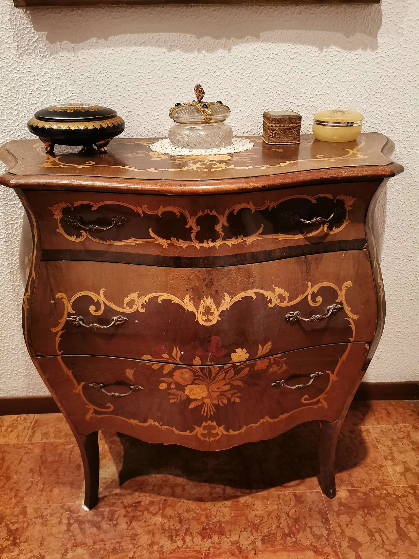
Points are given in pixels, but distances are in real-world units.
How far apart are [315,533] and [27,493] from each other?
2.84 ft

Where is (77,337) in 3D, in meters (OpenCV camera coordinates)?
(-0.31, 0.14, 0.98)

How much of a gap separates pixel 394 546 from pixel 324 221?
0.91 m

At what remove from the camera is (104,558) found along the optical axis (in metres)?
1.12

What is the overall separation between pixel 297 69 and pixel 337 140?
27cm

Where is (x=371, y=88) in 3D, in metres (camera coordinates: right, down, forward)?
(0.46, -0.54, 1.20)

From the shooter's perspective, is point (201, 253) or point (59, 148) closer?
point (201, 253)

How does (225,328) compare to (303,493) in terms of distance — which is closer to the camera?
(225,328)

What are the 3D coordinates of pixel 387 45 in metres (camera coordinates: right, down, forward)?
(0.49, -0.64, 1.15)

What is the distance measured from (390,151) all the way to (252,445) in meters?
1.02

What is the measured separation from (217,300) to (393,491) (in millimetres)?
887

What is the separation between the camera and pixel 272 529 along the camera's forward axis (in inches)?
46.3

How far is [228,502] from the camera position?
1252mm

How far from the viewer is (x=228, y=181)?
786 mm

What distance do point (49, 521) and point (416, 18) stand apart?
5.67 ft

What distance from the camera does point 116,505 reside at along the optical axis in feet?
4.11

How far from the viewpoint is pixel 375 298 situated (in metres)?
0.97

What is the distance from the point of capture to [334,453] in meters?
1.20

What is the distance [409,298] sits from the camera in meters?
1.49

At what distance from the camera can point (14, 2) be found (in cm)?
107
